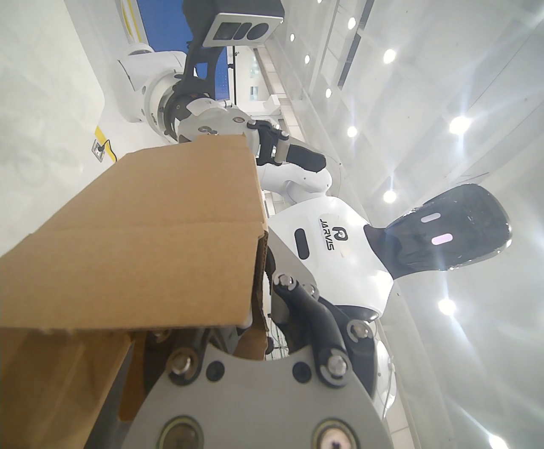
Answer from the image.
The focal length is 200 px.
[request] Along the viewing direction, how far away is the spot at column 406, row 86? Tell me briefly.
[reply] Along the camera's viewing axis, the spot at column 406, row 86 is 382cm out.
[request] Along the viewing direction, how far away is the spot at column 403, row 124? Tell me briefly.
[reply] Along the camera's viewing axis, the spot at column 403, row 124 is 398cm out.
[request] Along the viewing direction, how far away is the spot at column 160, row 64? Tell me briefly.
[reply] Along the camera's viewing axis, the spot at column 160, row 64 is 22cm out.
